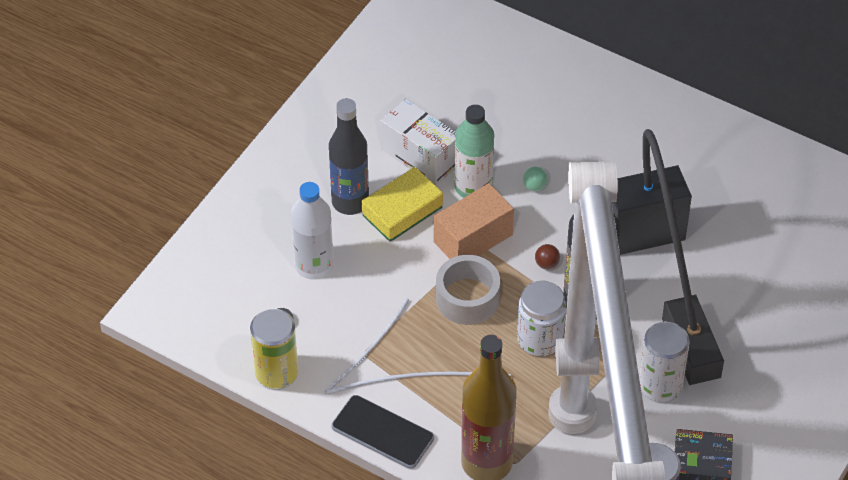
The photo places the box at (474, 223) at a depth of 12 feet.
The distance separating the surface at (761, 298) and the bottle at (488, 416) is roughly 2 feet.
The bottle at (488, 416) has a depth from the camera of 11 feet.
